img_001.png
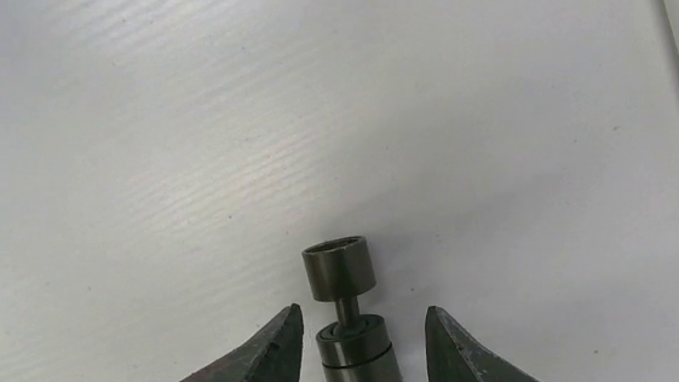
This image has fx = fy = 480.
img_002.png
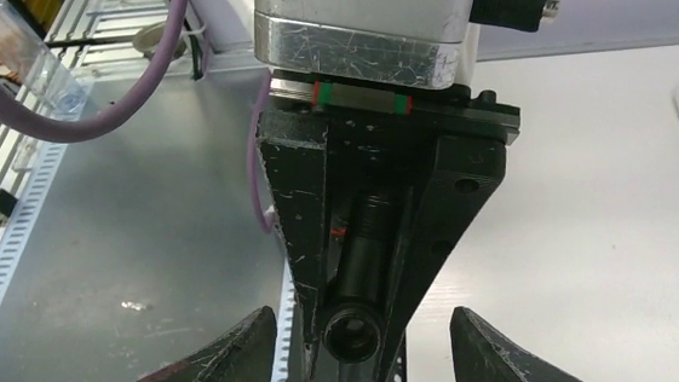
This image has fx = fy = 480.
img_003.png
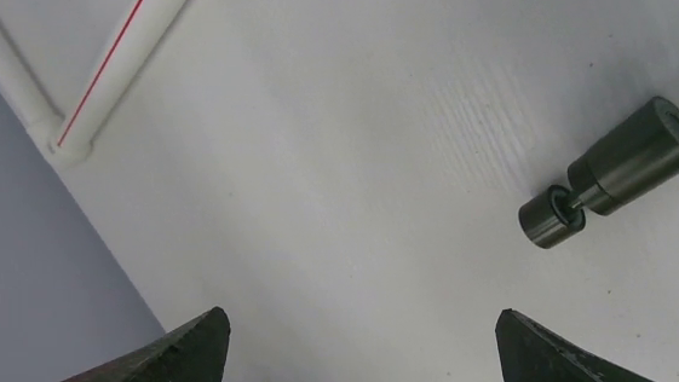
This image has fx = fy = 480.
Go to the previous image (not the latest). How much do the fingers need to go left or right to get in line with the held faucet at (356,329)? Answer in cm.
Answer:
left by 0.4
